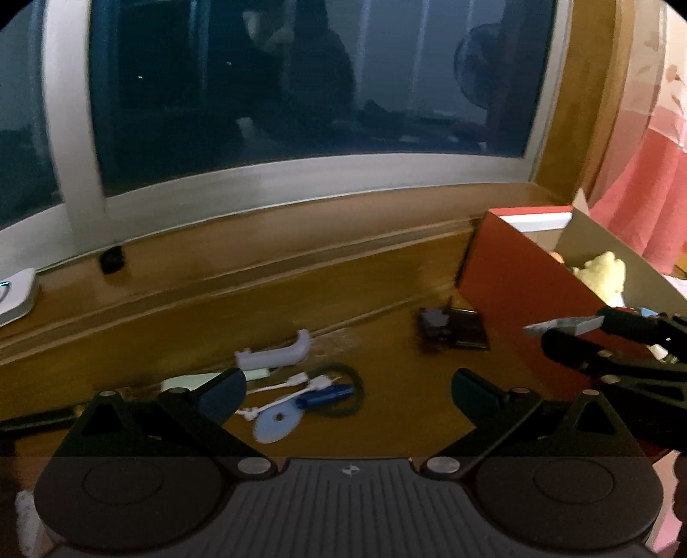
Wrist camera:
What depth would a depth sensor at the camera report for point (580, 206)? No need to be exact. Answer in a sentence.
The distance from the camera to point (580, 206) is 0.44 metres.
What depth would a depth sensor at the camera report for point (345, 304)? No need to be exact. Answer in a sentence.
The distance from the camera to point (345, 304) is 0.31 metres.
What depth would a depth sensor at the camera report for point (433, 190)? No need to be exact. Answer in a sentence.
The distance from the camera to point (433, 190) is 0.41 metres.
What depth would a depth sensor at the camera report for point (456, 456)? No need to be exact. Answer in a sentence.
The distance from the camera to point (456, 456) is 0.06 metres.
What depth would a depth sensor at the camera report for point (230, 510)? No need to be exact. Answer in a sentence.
The distance from the camera to point (230, 510) is 0.04 metres.
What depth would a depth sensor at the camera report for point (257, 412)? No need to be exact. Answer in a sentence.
The distance from the camera to point (257, 412) is 0.24 metres.
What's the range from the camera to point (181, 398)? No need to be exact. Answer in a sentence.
Point (181, 398) sits 0.09 metres from the camera.
